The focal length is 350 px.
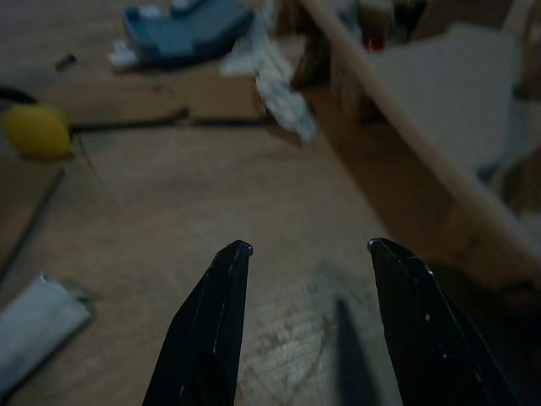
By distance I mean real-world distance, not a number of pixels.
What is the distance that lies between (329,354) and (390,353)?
48mm

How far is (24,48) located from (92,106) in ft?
0.35

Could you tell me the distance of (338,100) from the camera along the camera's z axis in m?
0.24

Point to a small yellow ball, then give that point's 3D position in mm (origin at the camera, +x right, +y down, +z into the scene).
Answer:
[37,133], at (-130, -37, 188)

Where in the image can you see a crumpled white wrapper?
[277,84]

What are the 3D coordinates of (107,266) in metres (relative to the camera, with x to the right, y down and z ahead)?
(-0.078, 0.031, 0.161)

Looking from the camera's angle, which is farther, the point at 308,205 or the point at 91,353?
the point at 308,205

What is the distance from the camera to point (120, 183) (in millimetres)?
192

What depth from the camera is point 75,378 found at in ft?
0.43

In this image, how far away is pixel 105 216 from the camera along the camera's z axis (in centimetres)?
17.9

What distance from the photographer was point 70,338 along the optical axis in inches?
5.53

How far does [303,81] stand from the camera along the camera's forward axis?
0.776 feet

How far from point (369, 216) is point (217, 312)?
122 millimetres

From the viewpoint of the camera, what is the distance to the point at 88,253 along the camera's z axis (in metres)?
0.17

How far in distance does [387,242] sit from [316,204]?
82 mm

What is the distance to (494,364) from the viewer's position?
0.211ft

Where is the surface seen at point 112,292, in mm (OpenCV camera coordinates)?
(-72, 41, 153)

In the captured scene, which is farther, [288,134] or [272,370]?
[288,134]

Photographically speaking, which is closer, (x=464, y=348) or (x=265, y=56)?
(x=464, y=348)
